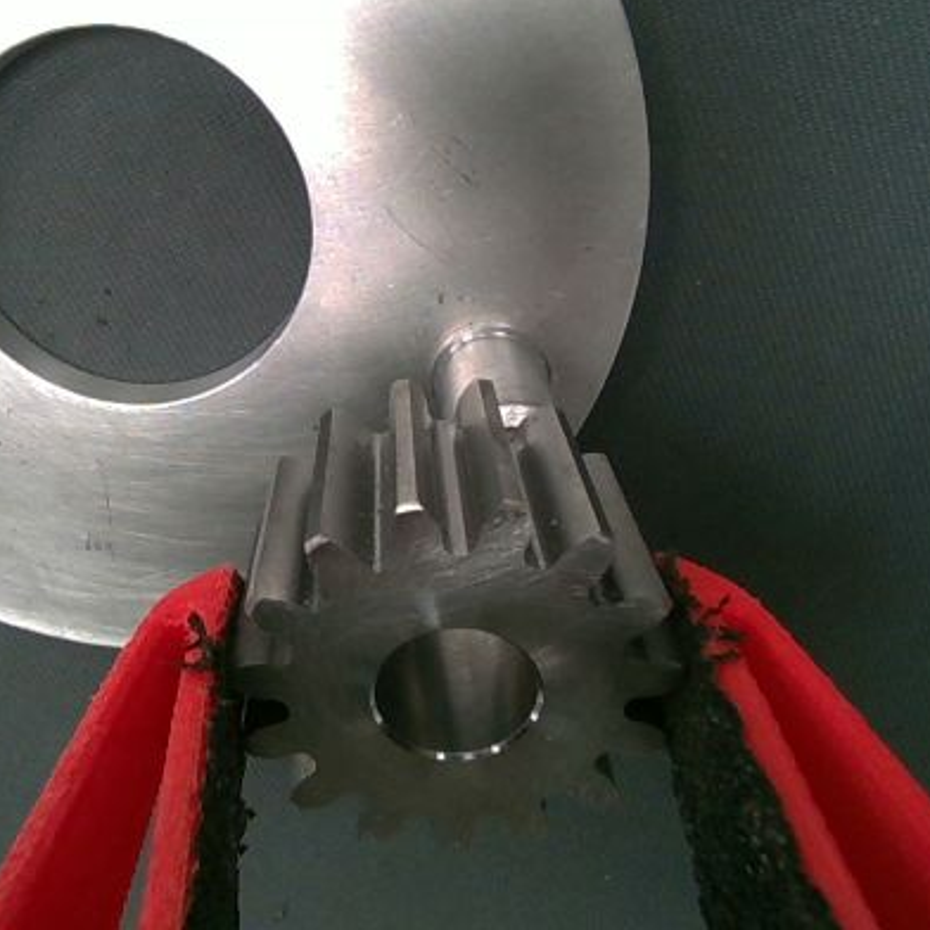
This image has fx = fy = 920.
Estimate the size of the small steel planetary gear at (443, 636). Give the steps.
Actual span ≈ 4.4 cm
Opposite edges: (344, 415), (528, 824)
Span in pixels = √((528 − 344)² + (824 − 415)²) = 448 px
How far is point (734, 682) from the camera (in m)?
0.07
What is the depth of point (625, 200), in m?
0.12
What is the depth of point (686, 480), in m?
0.14
